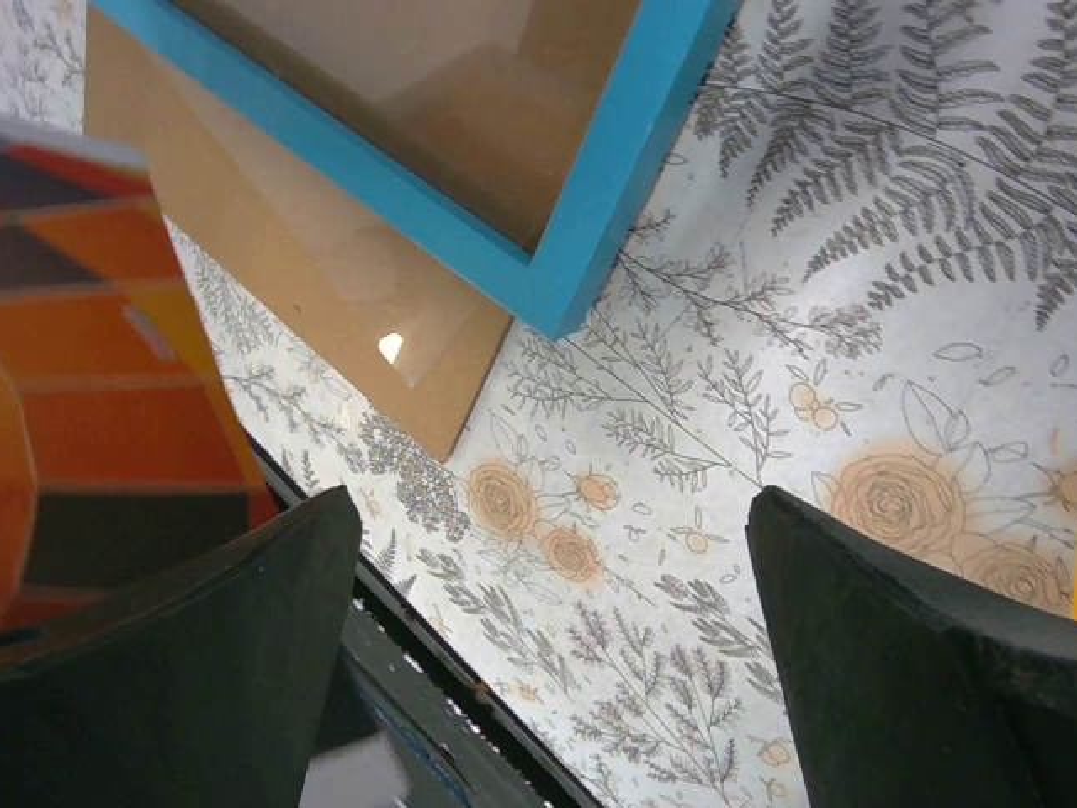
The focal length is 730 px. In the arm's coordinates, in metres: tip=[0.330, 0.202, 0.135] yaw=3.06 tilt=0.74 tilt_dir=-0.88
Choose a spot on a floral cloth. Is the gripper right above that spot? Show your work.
Floral cloth: at (917, 327)
Where the gripper would land: (759, 348)
Gap right in the picture ≈ 0.048 m
Gap up in the picture ≈ 0.014 m
Picture right, in the arm's axes = (cos(yaw), sin(yaw)) = (cos(3.06), sin(3.06)) = (-0.997, 0.082)
Picture up, in the arm's axes = (-sin(yaw), cos(yaw)) = (-0.082, -0.997)
Move = gap right * picture right + gap up * picture up = 0.048 * (-0.997, 0.082) + 0.014 * (-0.082, -0.997) = (-0.049, -0.010) m
Target = tip + move = (0.330, 0.202) + (-0.049, -0.010) = (0.281, 0.192) m
Distance to move = sqrt((-0.049)^2 + (-0.010)^2) = 0.050 m
Lined up (within 0.02 m)? 0.050 >= 0.02, so no
